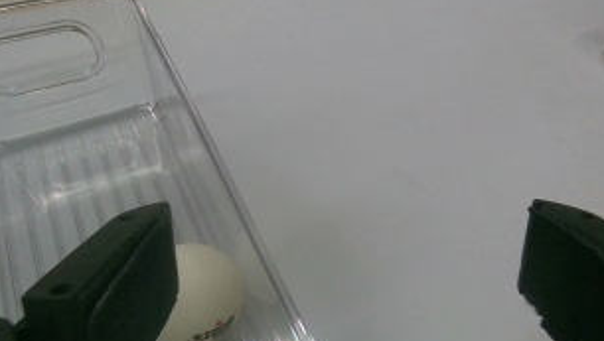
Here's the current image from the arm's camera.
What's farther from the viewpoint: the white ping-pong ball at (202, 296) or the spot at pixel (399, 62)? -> spot at pixel (399, 62)
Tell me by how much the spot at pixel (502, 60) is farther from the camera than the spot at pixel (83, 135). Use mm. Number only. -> 72
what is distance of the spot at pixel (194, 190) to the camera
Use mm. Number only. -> 224
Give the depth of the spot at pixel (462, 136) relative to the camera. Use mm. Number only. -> 262
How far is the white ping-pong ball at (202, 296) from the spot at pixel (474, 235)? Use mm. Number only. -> 143
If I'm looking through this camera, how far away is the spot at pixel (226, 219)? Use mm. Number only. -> 215
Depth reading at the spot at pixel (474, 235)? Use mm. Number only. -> 220
